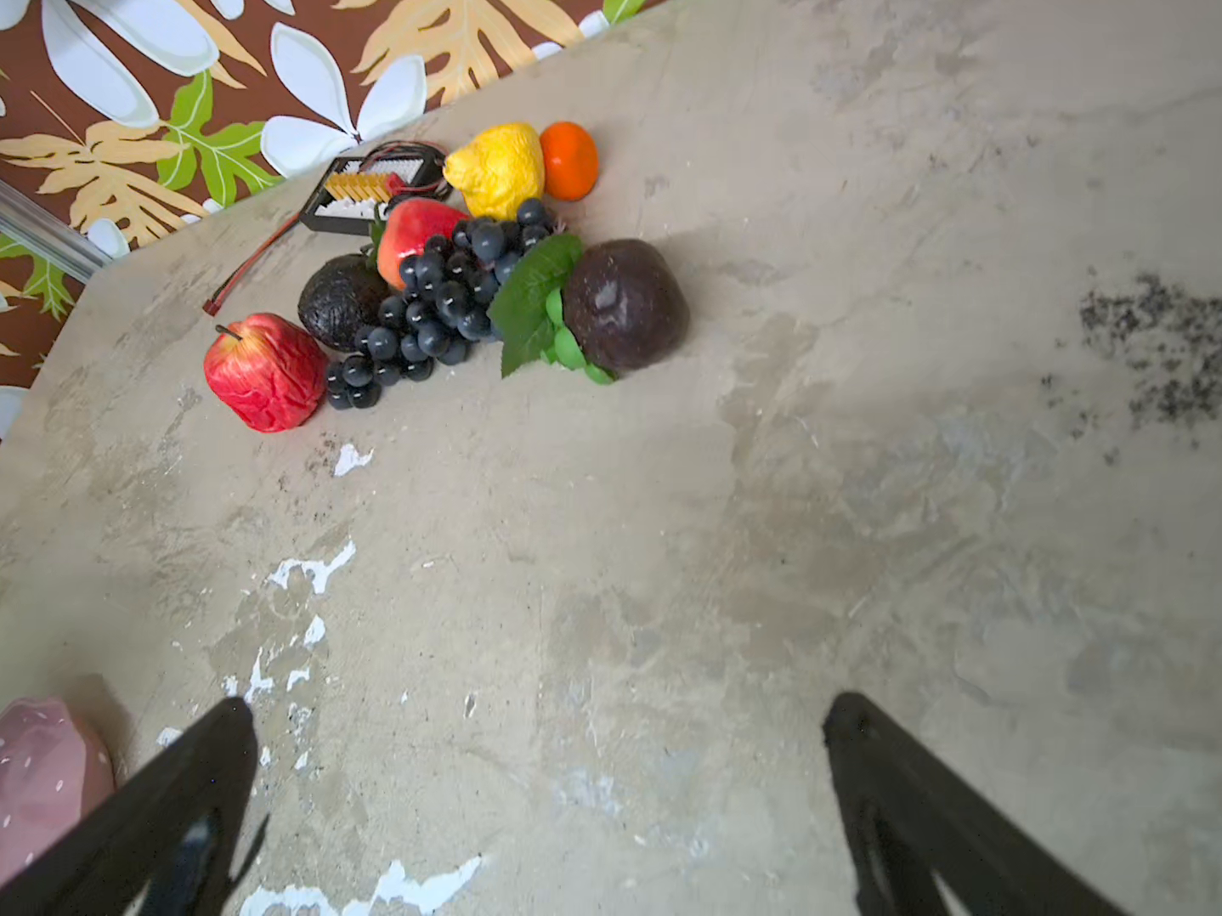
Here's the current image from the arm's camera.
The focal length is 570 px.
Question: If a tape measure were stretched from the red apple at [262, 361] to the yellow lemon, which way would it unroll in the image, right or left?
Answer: Right.

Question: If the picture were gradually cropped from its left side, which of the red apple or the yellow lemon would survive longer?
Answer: The yellow lemon.

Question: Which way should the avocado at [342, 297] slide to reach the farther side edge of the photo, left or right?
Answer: Right.

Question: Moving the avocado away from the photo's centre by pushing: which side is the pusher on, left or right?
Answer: Right.

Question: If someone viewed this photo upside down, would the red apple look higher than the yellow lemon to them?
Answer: Yes.

